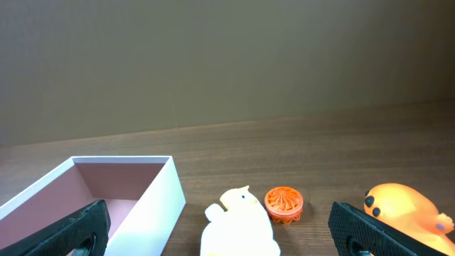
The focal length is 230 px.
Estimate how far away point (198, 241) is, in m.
0.31
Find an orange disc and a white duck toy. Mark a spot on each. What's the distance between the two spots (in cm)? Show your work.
Orange disc: at (283, 198), depth ≈ 32.4 cm
White duck toy: at (237, 234), depth ≈ 23.9 cm
Gap in the image plane ≈ 7.0 cm
Depth gap = 32.4 − 23.9 = 8.5 cm
Straight-line distance = √(gap in the image plane² + depth gap²) = √(7.0² + 8.5²) = 11.0 cm
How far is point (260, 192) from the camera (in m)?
0.38
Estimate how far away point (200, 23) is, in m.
0.54
